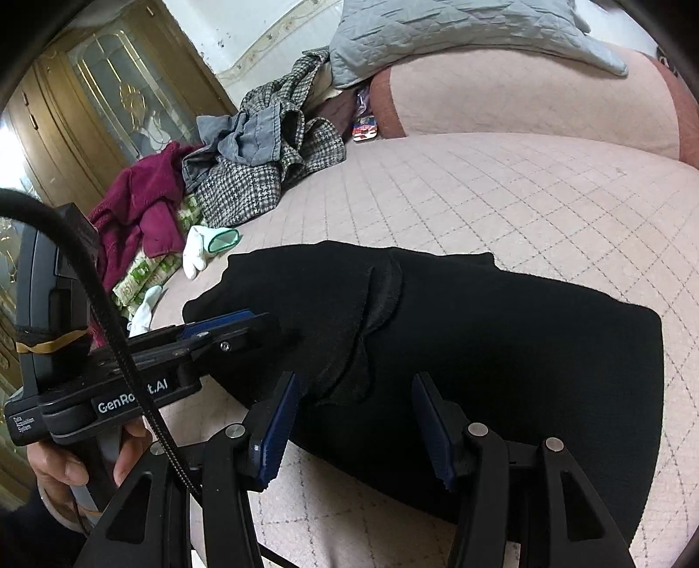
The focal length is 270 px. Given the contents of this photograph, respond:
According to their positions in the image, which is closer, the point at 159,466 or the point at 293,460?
the point at 159,466

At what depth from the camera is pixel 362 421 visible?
131 millimetres

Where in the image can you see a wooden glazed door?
(87, 109)

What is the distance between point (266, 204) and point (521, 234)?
0.418m

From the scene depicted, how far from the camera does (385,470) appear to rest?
0.383 feet

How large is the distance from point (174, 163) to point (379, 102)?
0.496 m

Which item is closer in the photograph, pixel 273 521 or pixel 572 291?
pixel 572 291

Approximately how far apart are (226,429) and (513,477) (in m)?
0.091

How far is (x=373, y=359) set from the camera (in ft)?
0.452

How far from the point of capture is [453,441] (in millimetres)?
71

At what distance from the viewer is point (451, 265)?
0.148 m

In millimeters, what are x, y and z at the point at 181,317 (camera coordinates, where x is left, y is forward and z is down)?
(248, 337, 11)

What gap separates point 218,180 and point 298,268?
420mm

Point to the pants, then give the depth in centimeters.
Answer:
(503, 341), 11.2 centimeters

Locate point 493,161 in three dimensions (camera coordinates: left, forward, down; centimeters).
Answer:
(-18.5, 28.6, -19.7)

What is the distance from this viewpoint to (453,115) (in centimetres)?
41.6

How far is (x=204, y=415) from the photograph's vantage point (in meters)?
0.204

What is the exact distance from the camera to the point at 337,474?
0.138m

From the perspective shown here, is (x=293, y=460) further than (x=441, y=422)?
Yes
